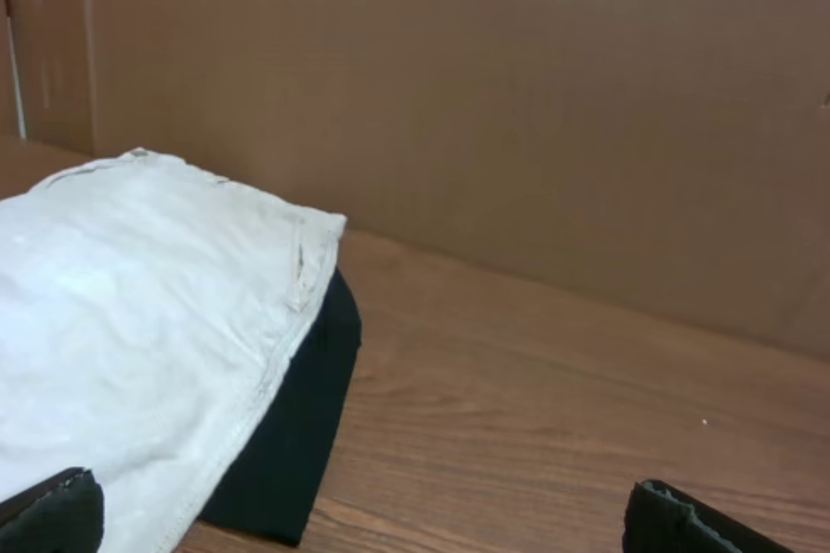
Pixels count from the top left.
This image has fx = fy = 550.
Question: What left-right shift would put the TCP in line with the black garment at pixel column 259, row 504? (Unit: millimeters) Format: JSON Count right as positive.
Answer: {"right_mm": -56}

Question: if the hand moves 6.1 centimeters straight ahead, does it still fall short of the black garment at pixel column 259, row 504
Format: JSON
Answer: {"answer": true}

